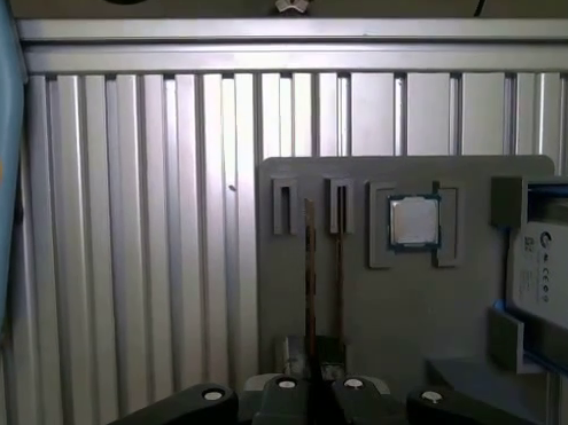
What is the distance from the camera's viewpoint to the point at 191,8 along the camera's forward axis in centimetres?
107.6

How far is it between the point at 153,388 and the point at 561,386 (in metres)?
0.300

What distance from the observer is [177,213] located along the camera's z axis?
1.022 feet

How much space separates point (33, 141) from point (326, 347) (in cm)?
25.1

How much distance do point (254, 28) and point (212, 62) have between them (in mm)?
36

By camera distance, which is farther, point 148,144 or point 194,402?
point 148,144

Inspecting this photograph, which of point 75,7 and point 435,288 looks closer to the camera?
point 435,288

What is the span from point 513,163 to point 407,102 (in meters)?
0.084

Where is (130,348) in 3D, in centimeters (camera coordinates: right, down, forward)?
(-10.8, 9.6, 31.6)

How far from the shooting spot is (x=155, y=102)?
0.304m

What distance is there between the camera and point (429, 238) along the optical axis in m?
0.305

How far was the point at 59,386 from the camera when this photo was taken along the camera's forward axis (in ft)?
1.029

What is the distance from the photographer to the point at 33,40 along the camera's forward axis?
11.57 inches

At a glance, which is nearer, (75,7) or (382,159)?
(382,159)

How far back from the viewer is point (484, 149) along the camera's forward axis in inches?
12.57

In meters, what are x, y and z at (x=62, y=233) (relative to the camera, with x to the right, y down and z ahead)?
(-0.153, 0.014, 0.307)

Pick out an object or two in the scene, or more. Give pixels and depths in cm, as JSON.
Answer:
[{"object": "square processor chip", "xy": [413, 222], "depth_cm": 30.3}]

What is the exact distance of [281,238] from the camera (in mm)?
310
